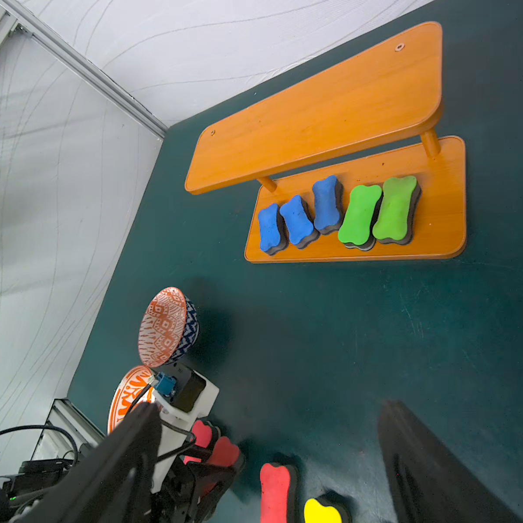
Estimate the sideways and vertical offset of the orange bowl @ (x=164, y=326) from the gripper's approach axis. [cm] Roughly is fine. left by 16 centimeters; down by 22 centimeters
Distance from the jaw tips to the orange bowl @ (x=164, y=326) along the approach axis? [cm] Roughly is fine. roughly 31 centimeters
